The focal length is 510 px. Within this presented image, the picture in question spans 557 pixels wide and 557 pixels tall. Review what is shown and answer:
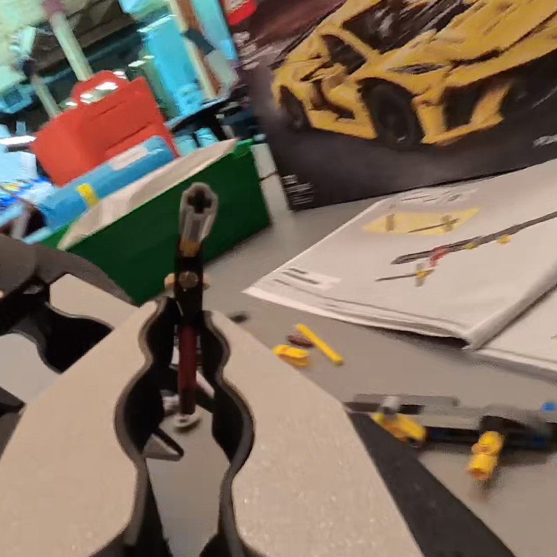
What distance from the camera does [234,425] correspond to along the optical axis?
9.6cm

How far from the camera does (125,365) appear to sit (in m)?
0.102

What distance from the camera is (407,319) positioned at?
1.095 ft

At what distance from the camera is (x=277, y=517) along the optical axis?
71 millimetres

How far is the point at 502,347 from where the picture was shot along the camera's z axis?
0.944 ft

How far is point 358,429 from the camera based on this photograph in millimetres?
92

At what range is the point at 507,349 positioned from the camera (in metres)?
0.285

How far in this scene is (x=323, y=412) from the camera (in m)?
0.095

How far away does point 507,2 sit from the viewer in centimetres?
46.5
